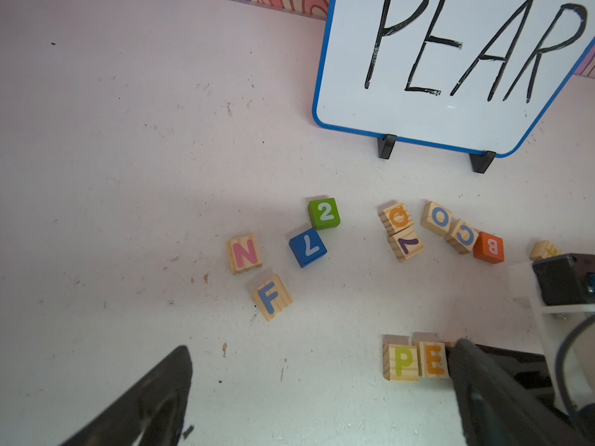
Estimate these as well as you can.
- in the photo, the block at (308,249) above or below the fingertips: Above.
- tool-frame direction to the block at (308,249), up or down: Down.
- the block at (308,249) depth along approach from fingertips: 0.154 m.
